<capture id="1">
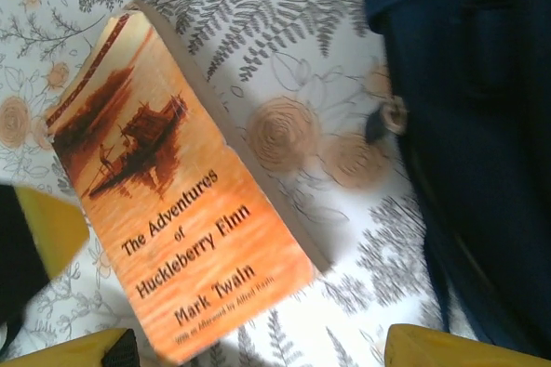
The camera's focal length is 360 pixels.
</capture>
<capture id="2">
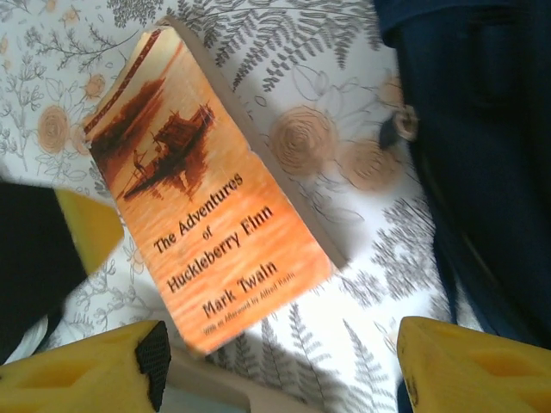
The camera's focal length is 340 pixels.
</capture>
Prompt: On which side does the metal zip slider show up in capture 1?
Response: right

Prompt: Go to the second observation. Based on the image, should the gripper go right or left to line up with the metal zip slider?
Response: right

